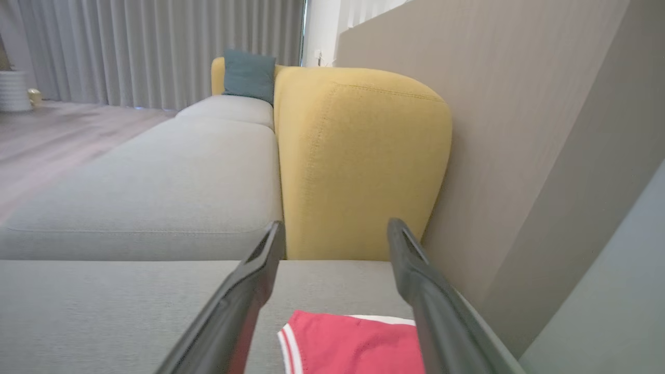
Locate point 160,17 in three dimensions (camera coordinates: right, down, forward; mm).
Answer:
(-1930, -2130, 2766)

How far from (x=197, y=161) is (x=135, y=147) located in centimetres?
25.0

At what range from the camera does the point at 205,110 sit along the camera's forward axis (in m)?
1.576

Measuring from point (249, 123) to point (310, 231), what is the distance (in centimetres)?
108.1

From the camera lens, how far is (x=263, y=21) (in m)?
2.993

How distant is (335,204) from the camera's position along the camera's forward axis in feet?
1.621

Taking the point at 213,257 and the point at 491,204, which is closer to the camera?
the point at 491,204

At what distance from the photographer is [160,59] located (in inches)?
115.85

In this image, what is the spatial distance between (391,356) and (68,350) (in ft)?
1.033

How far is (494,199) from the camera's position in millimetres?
438

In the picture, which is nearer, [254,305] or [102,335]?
[254,305]

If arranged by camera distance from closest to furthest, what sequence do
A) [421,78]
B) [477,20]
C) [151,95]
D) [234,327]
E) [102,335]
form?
[234,327] → [102,335] → [477,20] → [421,78] → [151,95]

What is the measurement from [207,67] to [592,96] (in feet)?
12.108

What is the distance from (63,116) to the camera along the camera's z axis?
235.2 cm

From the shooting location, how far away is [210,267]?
40.2 centimetres

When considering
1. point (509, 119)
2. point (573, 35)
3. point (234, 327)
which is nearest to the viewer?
point (234, 327)

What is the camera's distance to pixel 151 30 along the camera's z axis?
9.176 ft

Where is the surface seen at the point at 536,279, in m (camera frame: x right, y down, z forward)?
(0.366, 0.128, 0.451)

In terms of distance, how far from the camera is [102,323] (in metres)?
0.271

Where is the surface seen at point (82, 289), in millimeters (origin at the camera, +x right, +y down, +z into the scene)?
(-318, 103, 312)

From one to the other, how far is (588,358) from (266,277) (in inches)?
26.26

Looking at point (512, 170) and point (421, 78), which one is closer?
point (512, 170)

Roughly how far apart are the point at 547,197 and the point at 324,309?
362 millimetres
